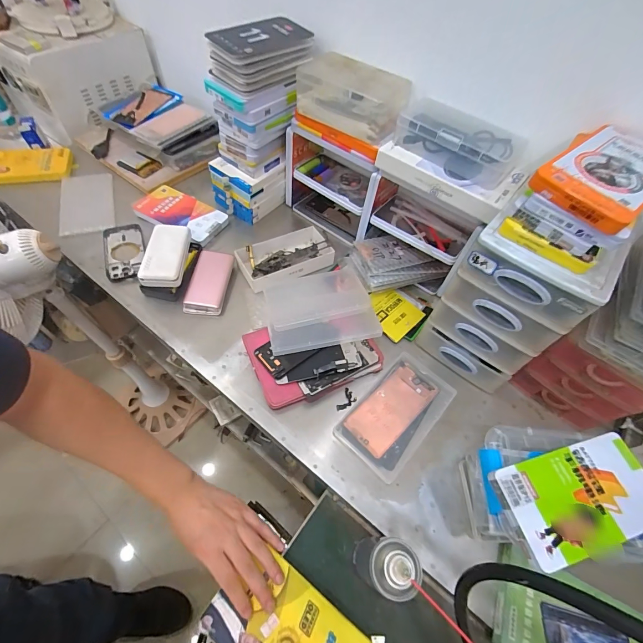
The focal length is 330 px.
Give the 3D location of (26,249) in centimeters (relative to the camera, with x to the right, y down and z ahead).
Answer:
(-56.1, -13.7, 62.7)

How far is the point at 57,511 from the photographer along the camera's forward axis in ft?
3.495

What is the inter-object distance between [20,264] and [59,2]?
2.226 feet

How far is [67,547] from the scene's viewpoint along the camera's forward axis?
1.016 m

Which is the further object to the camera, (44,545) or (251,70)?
(44,545)

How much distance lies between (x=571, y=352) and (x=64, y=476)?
4.773ft

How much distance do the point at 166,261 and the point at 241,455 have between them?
86.0 cm

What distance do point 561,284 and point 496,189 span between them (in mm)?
195

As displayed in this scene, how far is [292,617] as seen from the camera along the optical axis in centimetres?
39.8

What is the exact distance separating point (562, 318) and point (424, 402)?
0.729 feet

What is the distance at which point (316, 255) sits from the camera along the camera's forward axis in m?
0.672

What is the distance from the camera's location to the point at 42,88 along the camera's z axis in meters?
0.746

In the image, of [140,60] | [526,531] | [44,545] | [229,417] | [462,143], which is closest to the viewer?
[526,531]

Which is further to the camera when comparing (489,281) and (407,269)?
(407,269)

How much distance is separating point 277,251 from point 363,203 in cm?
19.7

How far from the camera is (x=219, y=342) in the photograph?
577 millimetres

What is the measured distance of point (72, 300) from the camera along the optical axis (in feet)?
2.341

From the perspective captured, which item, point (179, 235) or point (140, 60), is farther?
point (140, 60)

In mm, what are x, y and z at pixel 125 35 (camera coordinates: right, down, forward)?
(-480, -702, 798)

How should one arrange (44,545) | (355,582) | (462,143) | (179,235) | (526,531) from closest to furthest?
(526,531), (355,582), (462,143), (179,235), (44,545)

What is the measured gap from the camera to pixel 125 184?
2.541ft

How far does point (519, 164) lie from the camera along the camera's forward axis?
0.512 m

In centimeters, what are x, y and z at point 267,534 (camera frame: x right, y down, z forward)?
(-7.0, 27.6, 43.8)
